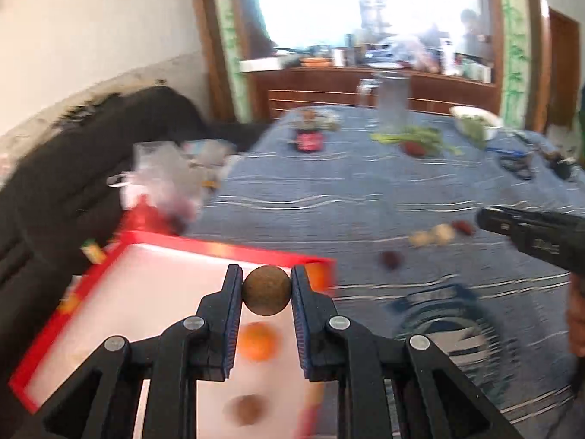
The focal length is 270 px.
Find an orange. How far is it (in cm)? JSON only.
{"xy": [258, 338], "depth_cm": 19.2}
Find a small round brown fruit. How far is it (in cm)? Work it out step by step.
Position in the image: (267, 284)
Opposite edges: (266, 265), (266, 316)
Apparent size = 316 − 265 = 51 px
Real size ≈ 2.2 cm
Distance = focal length × real size / apparent size = 270 × 2.2 / 51 = 11.6 cm
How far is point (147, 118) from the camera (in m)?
1.11
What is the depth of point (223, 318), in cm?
8.4
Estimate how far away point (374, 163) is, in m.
0.46
